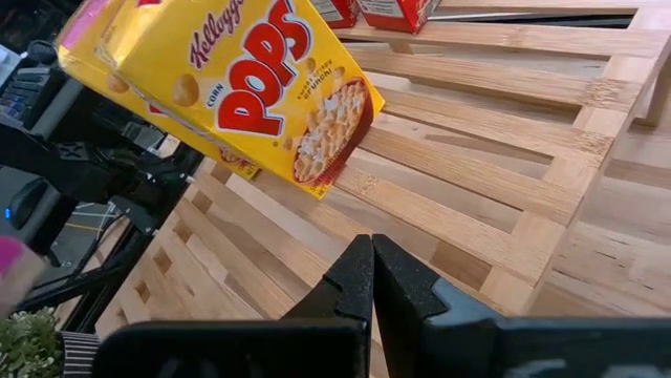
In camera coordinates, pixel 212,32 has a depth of 119 mm.
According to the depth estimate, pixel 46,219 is 763 mm from the camera.
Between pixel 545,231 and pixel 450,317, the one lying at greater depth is pixel 545,231.
